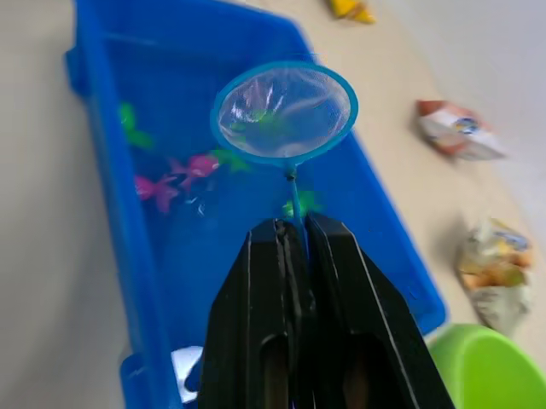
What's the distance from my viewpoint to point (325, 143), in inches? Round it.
approx. 6 inches
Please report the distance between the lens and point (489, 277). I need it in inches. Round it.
approx. 15 inches
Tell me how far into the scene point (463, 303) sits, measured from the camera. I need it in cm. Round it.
approx. 39 centimeters
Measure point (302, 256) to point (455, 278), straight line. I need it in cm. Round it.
approx. 40 centimeters
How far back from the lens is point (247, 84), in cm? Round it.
approx. 18 centimeters
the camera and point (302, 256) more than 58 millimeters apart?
yes
